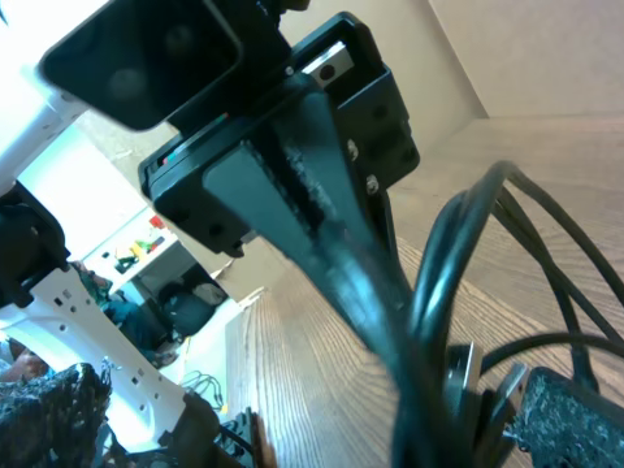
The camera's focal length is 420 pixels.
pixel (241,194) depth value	138 mm.
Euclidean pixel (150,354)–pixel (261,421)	3208 mm.
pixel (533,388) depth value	90 mm.
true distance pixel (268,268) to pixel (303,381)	415 mm.
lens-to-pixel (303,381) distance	640 mm.
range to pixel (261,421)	624 mm.
